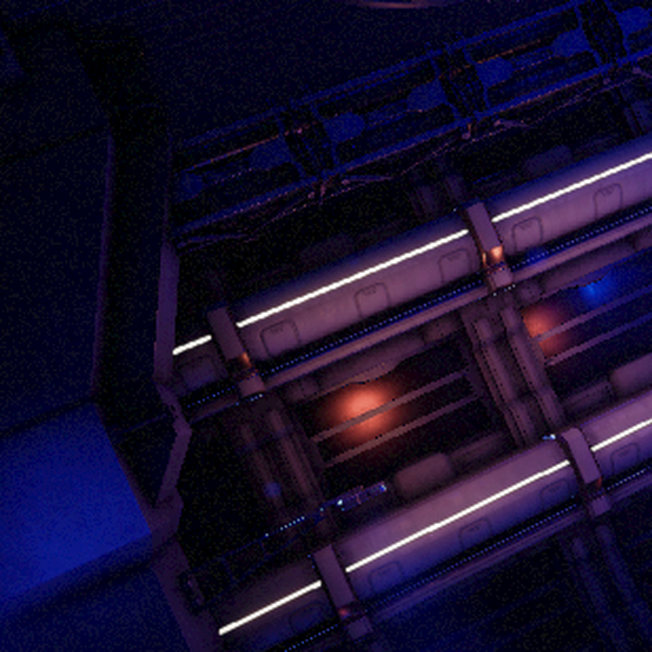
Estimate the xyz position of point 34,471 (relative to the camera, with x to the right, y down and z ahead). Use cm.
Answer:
(-340, 176, 820)

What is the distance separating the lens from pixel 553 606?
42.4ft

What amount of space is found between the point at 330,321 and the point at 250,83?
4346mm

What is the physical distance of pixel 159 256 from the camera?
30.6 ft

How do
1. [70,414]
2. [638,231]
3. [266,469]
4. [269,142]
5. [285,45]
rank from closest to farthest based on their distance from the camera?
1. [70,414]
2. [269,142]
3. [285,45]
4. [266,469]
5. [638,231]

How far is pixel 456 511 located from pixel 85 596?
636 cm

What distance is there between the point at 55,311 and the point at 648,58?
992cm

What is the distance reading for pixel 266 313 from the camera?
12.1 meters

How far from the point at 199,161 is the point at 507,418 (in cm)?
733

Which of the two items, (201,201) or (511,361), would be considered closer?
(201,201)

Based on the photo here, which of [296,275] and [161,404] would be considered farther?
[296,275]

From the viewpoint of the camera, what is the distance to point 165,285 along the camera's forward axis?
9779 mm

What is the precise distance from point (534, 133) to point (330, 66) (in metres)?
4.57

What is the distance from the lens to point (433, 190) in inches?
530

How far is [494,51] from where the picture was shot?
35.1ft

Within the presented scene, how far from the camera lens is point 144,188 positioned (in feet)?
31.0

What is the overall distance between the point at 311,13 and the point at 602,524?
1055 centimetres

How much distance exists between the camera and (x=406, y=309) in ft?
41.8

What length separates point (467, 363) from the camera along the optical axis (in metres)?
13.4

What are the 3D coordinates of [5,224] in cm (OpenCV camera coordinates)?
(-377, -115, 859)

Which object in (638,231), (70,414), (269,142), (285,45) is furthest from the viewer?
(638,231)

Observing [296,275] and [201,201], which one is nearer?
[201,201]

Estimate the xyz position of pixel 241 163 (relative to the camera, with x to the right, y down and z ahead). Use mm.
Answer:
(-1144, -2248, 10005)
